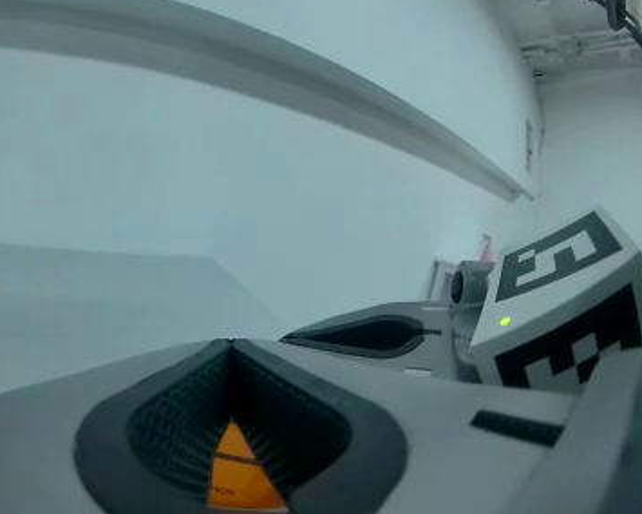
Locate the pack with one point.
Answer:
(237,467)

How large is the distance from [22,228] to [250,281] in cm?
75.6

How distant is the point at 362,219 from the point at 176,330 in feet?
3.286

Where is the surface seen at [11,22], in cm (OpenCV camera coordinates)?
(-76.9, -61.3, 23.5)

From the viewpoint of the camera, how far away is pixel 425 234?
1.682 meters

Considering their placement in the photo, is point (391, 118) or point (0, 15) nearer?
point (0, 15)

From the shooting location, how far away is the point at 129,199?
62.3 cm

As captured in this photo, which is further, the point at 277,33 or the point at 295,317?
the point at 295,317

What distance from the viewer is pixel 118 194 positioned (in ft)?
1.962

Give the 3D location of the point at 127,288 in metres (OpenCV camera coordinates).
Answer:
(-0.395, 0.082, 0.478)

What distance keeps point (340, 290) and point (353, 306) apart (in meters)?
0.147

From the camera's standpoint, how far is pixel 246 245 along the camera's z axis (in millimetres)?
918

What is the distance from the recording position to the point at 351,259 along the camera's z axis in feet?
4.235

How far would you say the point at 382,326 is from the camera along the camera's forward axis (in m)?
0.196

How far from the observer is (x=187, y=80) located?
63.0 centimetres

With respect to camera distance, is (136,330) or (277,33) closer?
(136,330)

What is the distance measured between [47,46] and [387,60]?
119.1 cm

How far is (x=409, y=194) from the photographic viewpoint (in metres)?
1.476
